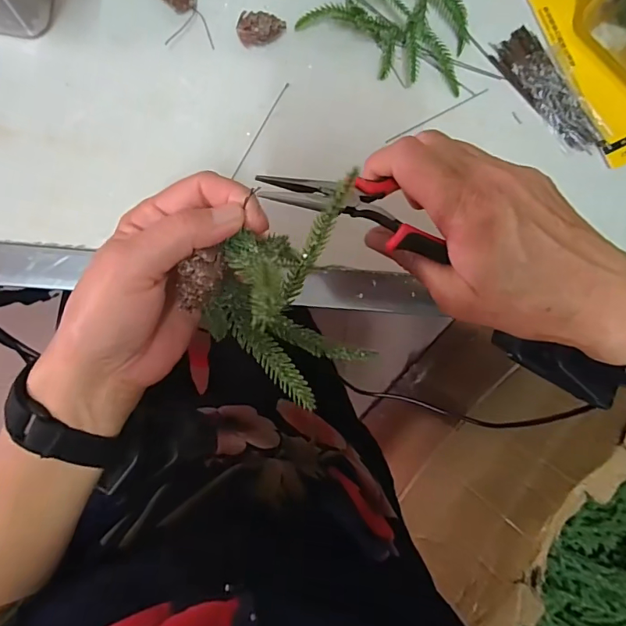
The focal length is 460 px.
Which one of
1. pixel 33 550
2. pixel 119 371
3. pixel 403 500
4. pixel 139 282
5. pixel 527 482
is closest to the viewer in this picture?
pixel 139 282

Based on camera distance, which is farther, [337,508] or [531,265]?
[337,508]

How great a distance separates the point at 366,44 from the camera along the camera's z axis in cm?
34.2

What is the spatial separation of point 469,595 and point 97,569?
0.60m

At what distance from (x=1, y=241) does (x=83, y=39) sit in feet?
0.51

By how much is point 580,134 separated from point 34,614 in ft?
1.64

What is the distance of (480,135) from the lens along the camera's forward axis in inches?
14.41

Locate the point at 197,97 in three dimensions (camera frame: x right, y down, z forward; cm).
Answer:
(-8.7, -16.2, 32.3)

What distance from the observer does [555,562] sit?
88.9 centimetres

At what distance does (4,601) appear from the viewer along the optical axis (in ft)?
0.89

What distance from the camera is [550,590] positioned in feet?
2.99

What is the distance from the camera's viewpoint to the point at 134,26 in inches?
12.16

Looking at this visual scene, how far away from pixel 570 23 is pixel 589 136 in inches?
3.88

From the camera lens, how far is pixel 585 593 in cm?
89.4

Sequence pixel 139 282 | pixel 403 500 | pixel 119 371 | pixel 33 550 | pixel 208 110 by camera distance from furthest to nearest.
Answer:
pixel 403 500, pixel 208 110, pixel 33 550, pixel 119 371, pixel 139 282

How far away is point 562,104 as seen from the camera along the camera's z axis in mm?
364

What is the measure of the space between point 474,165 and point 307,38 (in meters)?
0.20

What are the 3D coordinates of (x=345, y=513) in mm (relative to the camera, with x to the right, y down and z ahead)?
(22, 139, 349)

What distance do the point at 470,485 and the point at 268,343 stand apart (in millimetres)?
681

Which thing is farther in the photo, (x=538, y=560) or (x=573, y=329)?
(x=538, y=560)

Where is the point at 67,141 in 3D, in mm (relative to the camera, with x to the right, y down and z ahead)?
(-176, -124, 310)

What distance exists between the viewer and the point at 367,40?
341 mm
